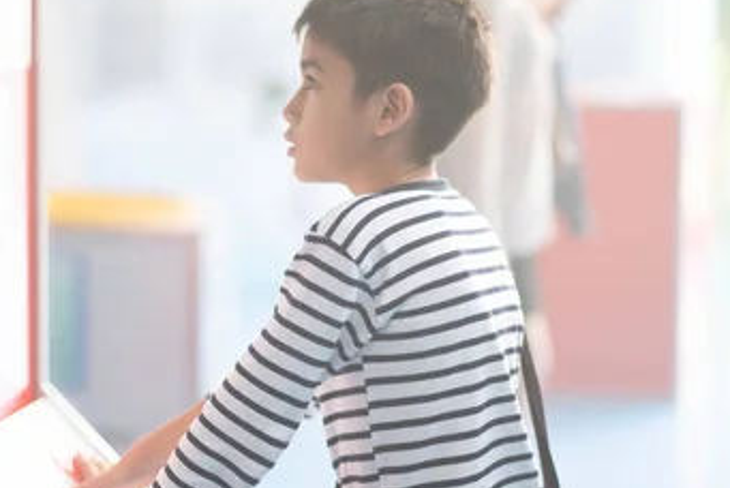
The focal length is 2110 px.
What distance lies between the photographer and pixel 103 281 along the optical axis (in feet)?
17.9

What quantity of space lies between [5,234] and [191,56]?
14.1 ft

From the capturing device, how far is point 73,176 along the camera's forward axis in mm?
7205

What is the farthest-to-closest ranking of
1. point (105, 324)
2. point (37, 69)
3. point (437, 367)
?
1. point (105, 324)
2. point (37, 69)
3. point (437, 367)

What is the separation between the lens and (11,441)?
2.63 m

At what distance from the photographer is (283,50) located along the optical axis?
6940 millimetres

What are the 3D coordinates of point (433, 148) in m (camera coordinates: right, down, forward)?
(0.07, -0.10, 2.22)

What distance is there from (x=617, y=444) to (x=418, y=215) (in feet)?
13.5

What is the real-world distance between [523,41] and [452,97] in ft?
7.40

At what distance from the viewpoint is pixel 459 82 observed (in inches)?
88.0

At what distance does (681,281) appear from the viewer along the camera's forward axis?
267 inches

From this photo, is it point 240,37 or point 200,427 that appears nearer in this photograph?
point 200,427

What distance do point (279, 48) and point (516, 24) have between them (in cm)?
258

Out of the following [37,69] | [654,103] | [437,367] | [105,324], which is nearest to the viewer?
[437,367]

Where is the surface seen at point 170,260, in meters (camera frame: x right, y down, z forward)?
(-0.50, 0.04, 5.43)

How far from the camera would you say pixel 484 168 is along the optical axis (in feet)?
13.8

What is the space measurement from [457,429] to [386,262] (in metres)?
0.18

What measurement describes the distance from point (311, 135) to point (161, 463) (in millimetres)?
520

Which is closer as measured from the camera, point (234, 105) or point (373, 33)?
point (373, 33)

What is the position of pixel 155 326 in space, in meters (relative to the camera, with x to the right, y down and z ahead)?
(-0.54, 0.21, 5.41)

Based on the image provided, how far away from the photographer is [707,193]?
7709 mm

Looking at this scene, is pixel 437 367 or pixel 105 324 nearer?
pixel 437 367

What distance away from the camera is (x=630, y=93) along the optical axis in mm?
6786
